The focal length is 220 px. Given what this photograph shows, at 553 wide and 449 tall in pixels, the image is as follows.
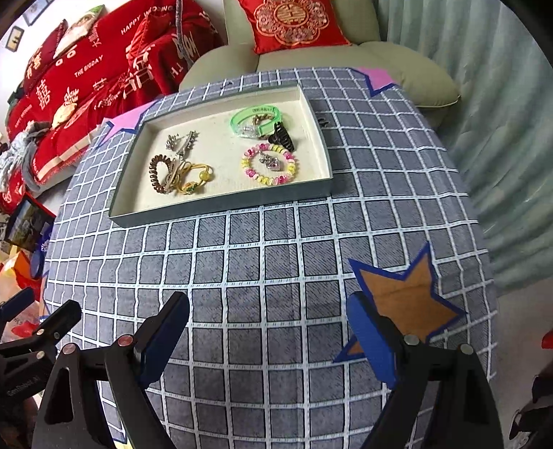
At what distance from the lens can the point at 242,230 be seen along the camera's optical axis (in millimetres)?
243

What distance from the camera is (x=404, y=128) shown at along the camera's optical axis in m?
0.294

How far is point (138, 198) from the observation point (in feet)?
0.927

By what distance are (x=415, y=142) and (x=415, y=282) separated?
0.217 m

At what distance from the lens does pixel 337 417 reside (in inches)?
5.72

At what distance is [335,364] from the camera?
0.565 feet

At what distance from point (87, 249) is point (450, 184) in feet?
1.837

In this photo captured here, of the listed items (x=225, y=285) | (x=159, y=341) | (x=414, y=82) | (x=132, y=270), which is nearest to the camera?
(x=159, y=341)

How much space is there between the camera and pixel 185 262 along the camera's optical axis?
23.3 centimetres

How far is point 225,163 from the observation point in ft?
0.936

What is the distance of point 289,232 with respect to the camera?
0.235 metres

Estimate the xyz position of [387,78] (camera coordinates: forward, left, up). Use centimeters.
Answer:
(36.5, -24.6, 32.3)

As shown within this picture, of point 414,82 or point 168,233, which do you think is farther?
point 414,82

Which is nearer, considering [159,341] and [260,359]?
[159,341]

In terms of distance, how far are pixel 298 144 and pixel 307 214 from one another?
0.108 m

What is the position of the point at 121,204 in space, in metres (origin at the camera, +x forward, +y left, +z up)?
(0.262, 0.222, 0.032)

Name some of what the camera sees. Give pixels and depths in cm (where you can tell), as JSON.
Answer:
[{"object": "brown coil hair tie", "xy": [154, 175]}, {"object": "shallow grey tray", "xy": [219, 201], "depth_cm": 23.4}, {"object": "yellow cord bracelet", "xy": [196, 179]}, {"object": "green bangle", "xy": [257, 120]}]

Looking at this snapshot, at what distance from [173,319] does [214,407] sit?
0.156m
